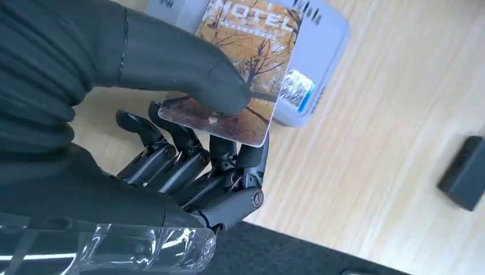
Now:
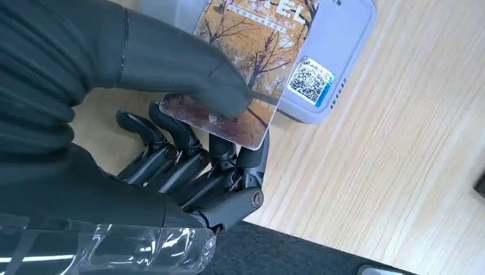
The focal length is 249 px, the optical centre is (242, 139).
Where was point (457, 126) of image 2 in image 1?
[420, 131]
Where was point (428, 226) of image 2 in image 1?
[398, 221]
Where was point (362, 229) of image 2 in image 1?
[340, 225]
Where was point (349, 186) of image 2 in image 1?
[328, 185]
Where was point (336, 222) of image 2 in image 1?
[316, 218]
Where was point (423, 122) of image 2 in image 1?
[392, 127]
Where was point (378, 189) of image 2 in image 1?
[353, 188]
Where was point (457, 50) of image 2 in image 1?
[418, 64]
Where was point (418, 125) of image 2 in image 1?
[387, 129]
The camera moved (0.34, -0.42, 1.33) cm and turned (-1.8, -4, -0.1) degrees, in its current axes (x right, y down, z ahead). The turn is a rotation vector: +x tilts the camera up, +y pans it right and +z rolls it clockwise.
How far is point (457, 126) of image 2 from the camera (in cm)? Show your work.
Same point in image 1: (420, 131)
Lens distortion: small
Without the rotation = (420, 131) rotated by (1.8, 4, 0.1) degrees = (448, 123)
Disparity in x = 448 - 457 = -9 px, too small to triangulate
Depth by eye ≈ 21.5 cm
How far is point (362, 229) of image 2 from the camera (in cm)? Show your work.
Same point in image 1: (340, 225)
Lens distortion: small
Without the rotation = (340, 225) rotated by (1.8, 4, 0.1) degrees = (359, 219)
Disparity in y = 219 - 229 = -10 px
Pixels from centre = 219 - 139 = 80 px
Depth = (focal length × move down - pixels from centre × move ahead) / disparity = (249 × (-0.42) - 80 × 1.33) / (-10) = (-104.58 - 106.4) / (-10) = -210.98 / (-10) = 21.1 cm
